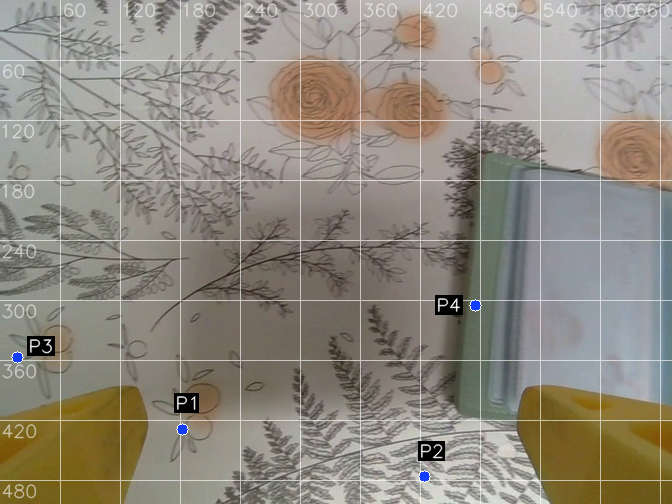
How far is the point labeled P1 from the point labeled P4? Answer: approx 11.9 centimetres
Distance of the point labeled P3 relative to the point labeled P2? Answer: It's about 15.6 centimetres.
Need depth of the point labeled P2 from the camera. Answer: The camera is 15.1 centimetres from the point labeled P2.
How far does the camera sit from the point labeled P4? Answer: Roughly 15.8 centimetres from the viewpoint.
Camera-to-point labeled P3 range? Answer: Maybe 14.8 centimetres.
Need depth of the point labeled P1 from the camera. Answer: That's 14.8 centimetres.
